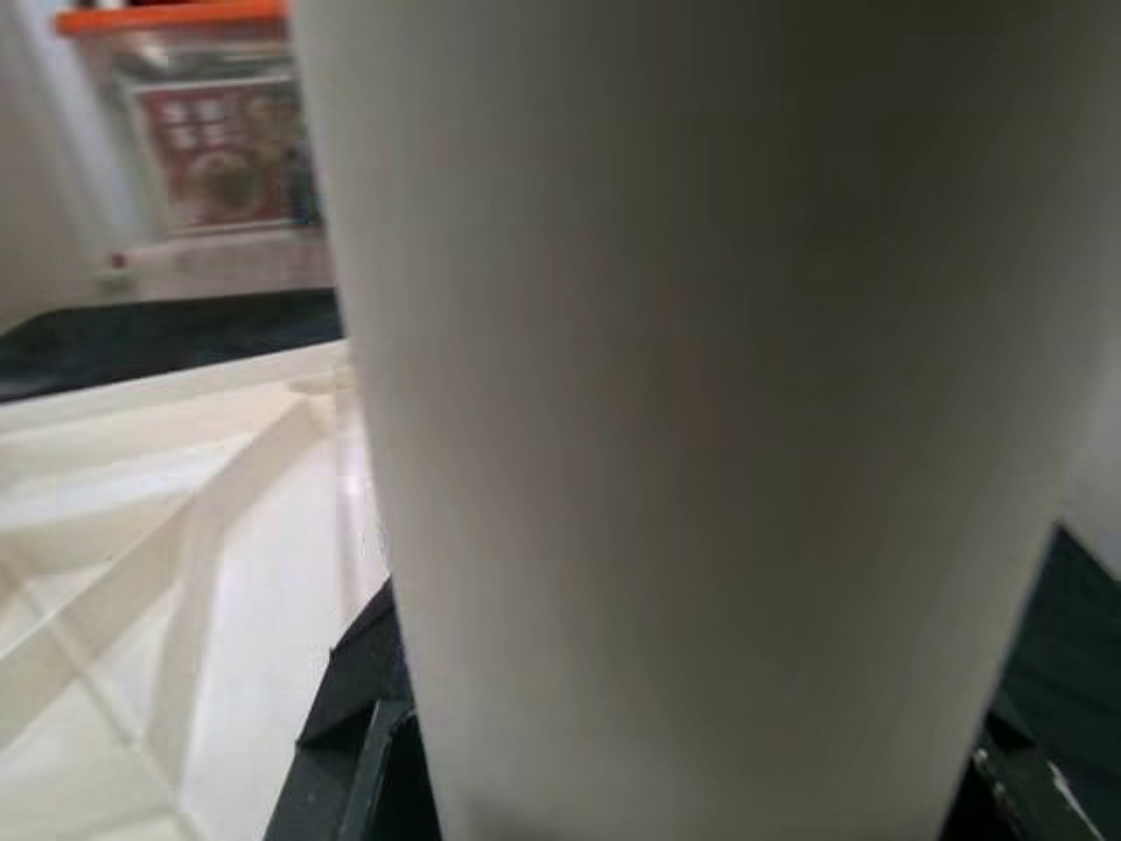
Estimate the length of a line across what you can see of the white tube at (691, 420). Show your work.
Physical size ≈ 5.3 cm
Edges: (365, 420), (1088, 420)
Size in pixels = 1088 - 365 = 723 px
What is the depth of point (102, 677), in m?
0.28
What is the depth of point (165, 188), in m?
0.91
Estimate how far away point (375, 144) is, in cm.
4.3
